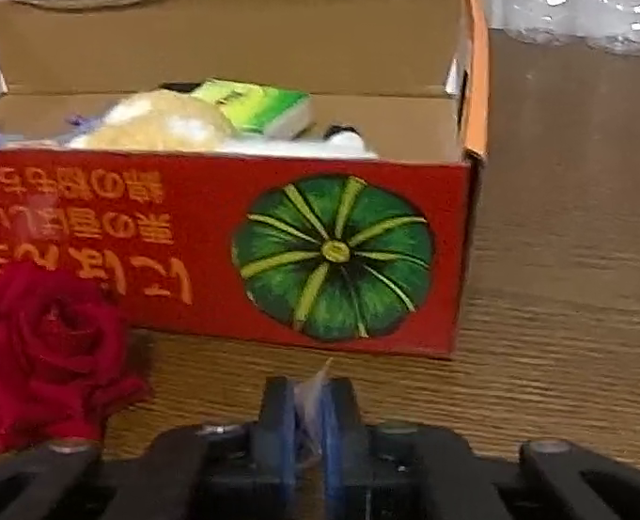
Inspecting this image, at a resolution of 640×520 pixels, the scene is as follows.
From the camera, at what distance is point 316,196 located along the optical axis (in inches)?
7.37

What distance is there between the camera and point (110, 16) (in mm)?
403

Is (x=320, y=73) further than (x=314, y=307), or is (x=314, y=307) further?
(x=320, y=73)

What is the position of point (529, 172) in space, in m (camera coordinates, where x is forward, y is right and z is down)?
(0.322, 0.100, -0.041)

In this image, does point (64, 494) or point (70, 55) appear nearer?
point (64, 494)

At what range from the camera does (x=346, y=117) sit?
37.9 centimetres

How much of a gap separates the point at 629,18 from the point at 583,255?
0.303 metres

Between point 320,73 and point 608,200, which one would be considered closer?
point 608,200

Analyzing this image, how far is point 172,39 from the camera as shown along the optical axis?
40.5 centimetres

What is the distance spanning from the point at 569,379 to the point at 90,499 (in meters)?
0.163

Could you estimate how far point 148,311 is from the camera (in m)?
0.227

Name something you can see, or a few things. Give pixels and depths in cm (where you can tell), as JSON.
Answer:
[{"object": "box", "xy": [117, 248], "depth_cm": 21.3}, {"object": "small clear wrapper", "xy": [311, 391]}]

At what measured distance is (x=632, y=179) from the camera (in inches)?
12.29

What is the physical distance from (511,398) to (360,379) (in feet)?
0.152

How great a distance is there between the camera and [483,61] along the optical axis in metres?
0.240

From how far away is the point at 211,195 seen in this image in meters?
0.194

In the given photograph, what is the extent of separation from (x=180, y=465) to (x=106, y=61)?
0.386 metres

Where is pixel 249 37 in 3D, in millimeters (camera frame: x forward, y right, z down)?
(395, -41, -130)
